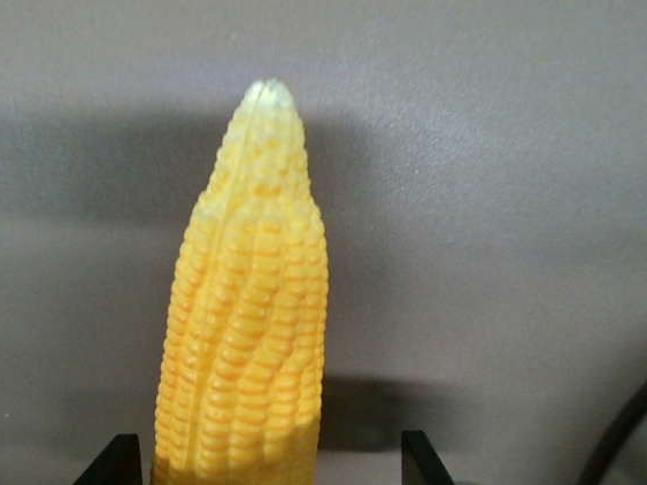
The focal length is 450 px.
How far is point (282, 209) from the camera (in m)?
0.106
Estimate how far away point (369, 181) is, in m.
0.134
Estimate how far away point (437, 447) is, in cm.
15.8
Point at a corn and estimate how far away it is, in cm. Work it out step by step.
Location: (238, 402)
Opposite edges: (168, 313), (324, 323)
Size in the image = √((324 - 168)² + (323 - 313)²) = 156 px
Actual size ≈ 4.0 cm
Distance from the camera = focal length × actual size / size in the image = 450 × 4.0 / 156 = 11.5 cm
